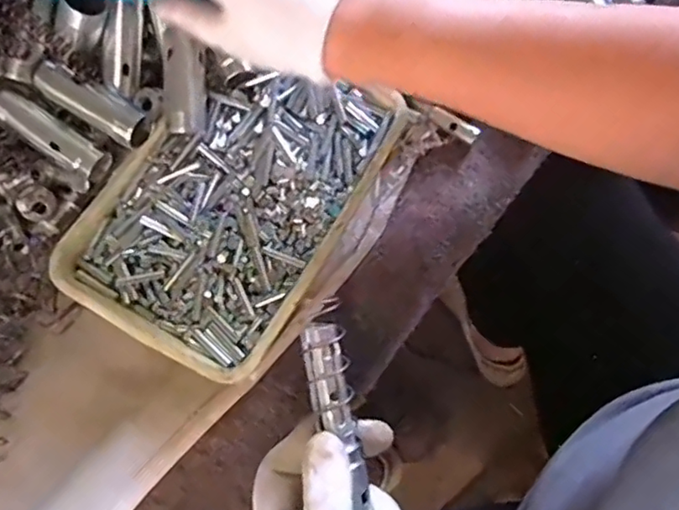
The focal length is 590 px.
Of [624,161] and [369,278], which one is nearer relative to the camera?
[624,161]

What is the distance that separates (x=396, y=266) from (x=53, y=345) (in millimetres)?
220

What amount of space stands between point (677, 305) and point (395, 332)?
0.375m

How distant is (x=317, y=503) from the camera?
26.1cm

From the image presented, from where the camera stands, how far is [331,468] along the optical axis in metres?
0.265

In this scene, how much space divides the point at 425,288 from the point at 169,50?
20.9cm

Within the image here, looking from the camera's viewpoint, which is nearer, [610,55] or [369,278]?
[610,55]

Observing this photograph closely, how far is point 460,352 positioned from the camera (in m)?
0.957

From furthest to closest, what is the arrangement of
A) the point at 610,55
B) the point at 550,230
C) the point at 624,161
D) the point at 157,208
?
1. the point at 550,230
2. the point at 157,208
3. the point at 624,161
4. the point at 610,55

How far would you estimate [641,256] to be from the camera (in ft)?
1.925

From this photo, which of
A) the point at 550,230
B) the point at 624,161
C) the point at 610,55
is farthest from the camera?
the point at 550,230

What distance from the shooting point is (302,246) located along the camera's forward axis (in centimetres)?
35.5

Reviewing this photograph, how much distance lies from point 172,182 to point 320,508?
0.206m

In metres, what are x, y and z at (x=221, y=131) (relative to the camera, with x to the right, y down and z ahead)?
(-0.072, -0.075, 0.360)

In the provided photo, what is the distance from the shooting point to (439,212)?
378 mm

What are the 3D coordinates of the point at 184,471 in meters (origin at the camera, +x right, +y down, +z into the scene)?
(-0.088, 0.123, 0.333)

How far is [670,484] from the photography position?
26.5 cm

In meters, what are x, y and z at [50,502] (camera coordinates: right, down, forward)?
(-0.166, 0.143, 0.338)

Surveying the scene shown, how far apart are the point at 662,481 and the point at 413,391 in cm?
68.0

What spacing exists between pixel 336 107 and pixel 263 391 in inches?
6.95

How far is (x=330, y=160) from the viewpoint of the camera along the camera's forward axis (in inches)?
14.16

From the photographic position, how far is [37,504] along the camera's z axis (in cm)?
34.0

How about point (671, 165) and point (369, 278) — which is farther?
point (369, 278)
